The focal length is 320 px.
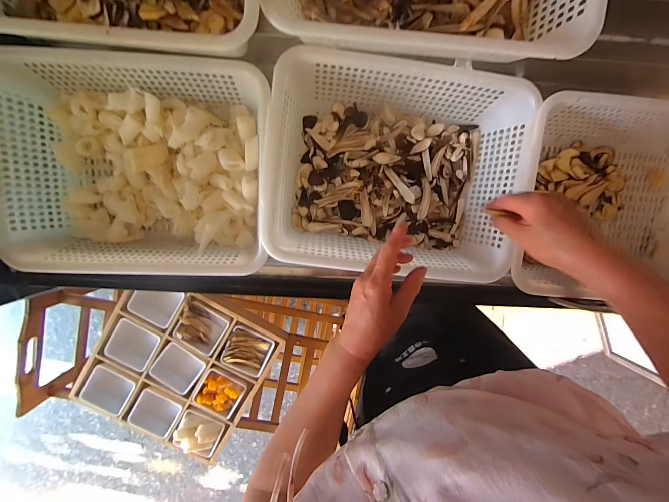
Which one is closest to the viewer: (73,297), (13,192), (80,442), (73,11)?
(73,11)

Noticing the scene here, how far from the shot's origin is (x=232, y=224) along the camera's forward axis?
1.779 ft

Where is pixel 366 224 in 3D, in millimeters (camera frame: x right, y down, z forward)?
(57, -48, 559)

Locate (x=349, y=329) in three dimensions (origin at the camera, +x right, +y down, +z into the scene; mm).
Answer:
(16, 87, 350)

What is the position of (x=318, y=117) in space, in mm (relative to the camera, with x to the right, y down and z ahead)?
(-27, -227, 541)

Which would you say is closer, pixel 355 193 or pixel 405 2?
pixel 405 2

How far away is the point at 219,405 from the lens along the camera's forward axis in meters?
0.668

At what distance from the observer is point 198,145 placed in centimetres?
50.9

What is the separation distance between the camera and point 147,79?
460 millimetres

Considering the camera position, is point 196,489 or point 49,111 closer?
point 49,111

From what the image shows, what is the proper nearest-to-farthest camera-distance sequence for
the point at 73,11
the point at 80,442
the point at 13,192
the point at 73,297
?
the point at 73,11 → the point at 13,192 → the point at 73,297 → the point at 80,442

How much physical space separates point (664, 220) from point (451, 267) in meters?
0.449

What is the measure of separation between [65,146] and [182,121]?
0.697 feet

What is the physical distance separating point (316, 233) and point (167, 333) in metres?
0.373

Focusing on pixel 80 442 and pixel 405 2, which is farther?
pixel 80 442

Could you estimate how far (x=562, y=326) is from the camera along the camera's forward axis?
1386 millimetres

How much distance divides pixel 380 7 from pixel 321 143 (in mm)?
202

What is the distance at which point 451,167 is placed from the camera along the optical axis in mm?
567

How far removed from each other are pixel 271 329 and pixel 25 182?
0.461 metres

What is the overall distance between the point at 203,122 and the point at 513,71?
0.538 meters

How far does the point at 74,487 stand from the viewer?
1271mm

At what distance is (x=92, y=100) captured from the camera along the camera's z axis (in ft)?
1.614

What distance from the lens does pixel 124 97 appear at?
47.1 centimetres
